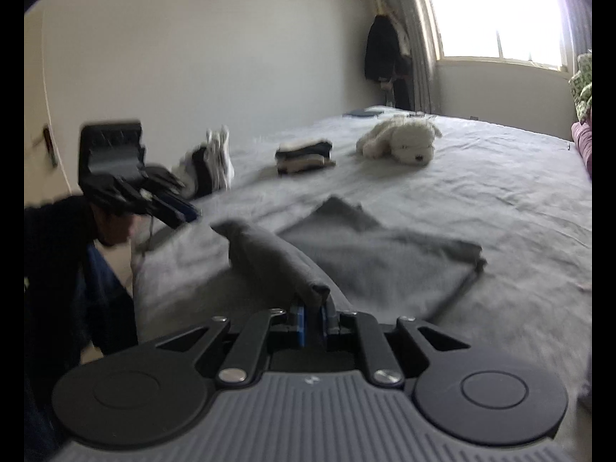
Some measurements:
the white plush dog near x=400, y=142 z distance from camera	63 centimeters
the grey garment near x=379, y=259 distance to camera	30 centimeters
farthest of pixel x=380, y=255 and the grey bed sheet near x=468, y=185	the grey bed sheet near x=468, y=185
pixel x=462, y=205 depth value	42 centimeters
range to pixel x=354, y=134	108 centimeters
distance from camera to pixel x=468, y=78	181 centimeters
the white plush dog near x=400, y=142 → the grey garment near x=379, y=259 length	45 centimeters
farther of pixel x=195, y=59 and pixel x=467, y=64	pixel x=467, y=64
